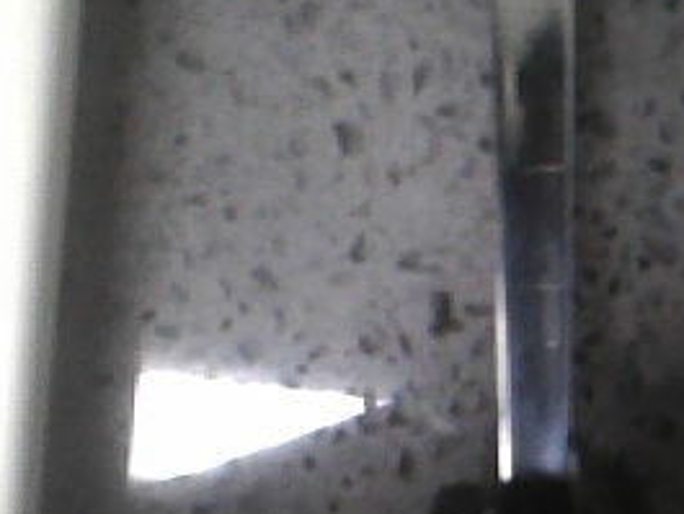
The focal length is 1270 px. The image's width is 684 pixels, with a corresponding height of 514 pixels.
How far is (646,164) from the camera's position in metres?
0.122

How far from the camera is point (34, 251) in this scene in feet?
0.429

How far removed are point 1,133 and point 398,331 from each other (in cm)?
4.3

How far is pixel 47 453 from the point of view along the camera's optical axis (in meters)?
0.134

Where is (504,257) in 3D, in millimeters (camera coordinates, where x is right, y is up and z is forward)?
(16, 0, 123)

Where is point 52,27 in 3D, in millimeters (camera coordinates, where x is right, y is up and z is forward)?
(-27, 22, 127)

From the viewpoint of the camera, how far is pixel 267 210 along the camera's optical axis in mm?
129

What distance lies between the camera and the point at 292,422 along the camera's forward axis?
13.0 centimetres

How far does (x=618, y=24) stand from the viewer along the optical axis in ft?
0.400

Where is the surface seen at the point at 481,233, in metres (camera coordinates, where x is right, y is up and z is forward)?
(0.014, 0.002, 0.125)

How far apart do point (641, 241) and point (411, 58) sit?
29mm

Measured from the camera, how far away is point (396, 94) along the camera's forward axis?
0.126 metres

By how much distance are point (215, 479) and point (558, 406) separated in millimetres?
36

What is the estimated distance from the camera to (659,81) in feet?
0.399

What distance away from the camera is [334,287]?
0.421ft
